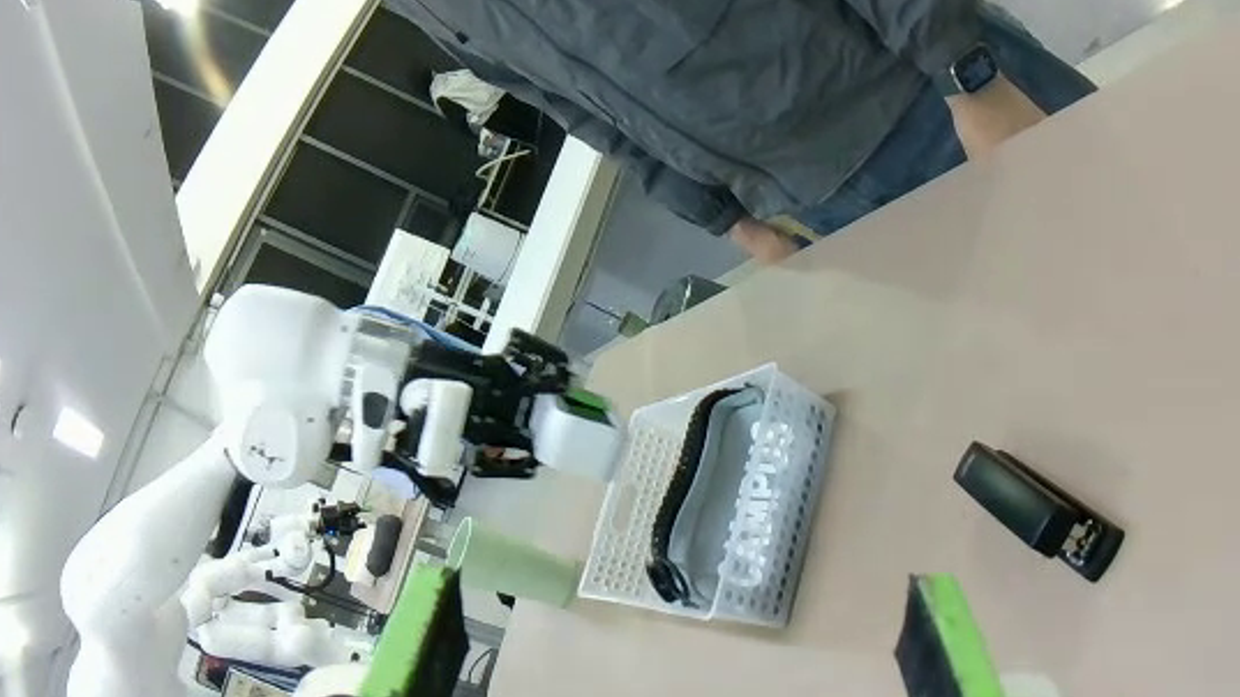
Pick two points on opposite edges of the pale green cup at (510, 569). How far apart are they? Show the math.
Physical size ≈ 16.8 cm
Edges: (452, 544), (573, 596)
Size in the image = √((573 - 452)² + (596 - 544)²) = 132 px
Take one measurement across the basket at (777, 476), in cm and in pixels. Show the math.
Physical size ≈ 20.8 cm
Edges: (681, 615), (738, 377)
Size in the image = √((738 - 681)² + (615 - 377)²) = 245 px
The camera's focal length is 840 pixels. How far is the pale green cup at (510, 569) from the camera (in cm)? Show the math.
Distance = focal length · physical size / size in the image = 840 · 16.8 / 132 = 106.9 cm
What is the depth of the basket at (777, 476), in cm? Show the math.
Distance = focal length · physical size / size in the image = 840 · 20.8 / 245 = 71.3 cm
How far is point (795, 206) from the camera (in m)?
0.882
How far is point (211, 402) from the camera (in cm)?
487.2
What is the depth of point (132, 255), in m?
3.542
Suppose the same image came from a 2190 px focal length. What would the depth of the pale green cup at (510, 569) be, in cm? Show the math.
Distance = focal length · physical size / size in the image = 2190 · 16.8 / 132 = 278.7 cm
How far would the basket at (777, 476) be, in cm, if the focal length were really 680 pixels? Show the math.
Distance = focal length · physical size / size in the image = 680 · 20.8 / 245 = 57.7 cm
